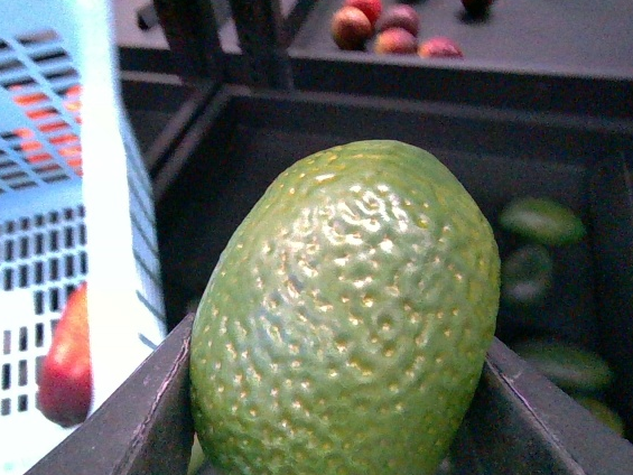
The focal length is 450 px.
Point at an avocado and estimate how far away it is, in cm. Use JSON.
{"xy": [347, 283], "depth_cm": 6.9}
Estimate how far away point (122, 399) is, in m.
0.069
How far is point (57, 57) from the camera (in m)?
0.297
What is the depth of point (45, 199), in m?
0.409
